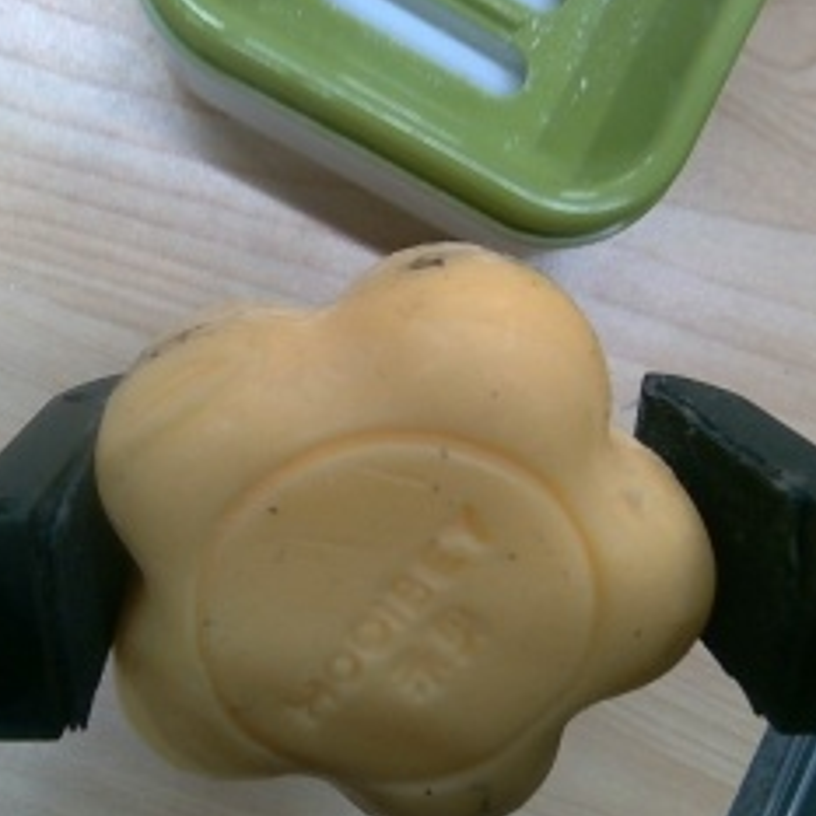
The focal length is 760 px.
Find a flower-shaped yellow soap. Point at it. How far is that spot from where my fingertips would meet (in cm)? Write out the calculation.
Where the fingertips would meet: pixel (409, 446), depth: about 11.2 cm
Flower-shaped yellow soap: pixel (418, 548), depth: about 6.4 cm
Forward = object depth - fingertip depth = 6.4 - 11.2 = -4.8 cm
Right of the fingertips: about -0.3 cm
Down from the fingertips: about 0.6 cm
Straight-line distance = sqrt(forward^2 + right^2 + down^2) = sqrt((-4.8)^2 + (-0.3)^2 + 0.6^2) = 4.8 cm
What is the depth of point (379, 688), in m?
0.067
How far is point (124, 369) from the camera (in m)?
0.146
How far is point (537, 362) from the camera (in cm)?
6.1
